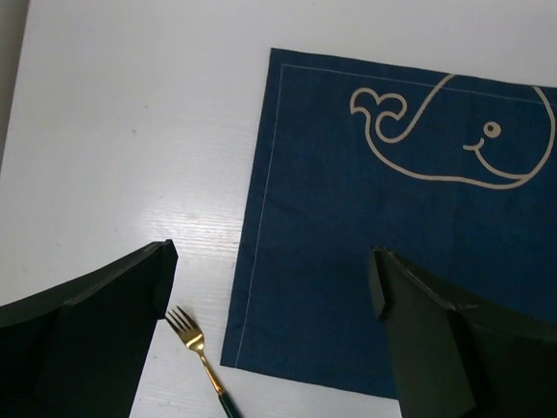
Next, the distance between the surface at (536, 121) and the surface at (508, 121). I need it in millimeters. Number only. 31
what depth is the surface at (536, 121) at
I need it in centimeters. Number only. 41.6
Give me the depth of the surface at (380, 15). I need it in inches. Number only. 17.2
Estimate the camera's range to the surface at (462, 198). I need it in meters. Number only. 0.413
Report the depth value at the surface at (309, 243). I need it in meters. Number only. 0.418
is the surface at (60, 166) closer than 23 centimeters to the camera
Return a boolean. False
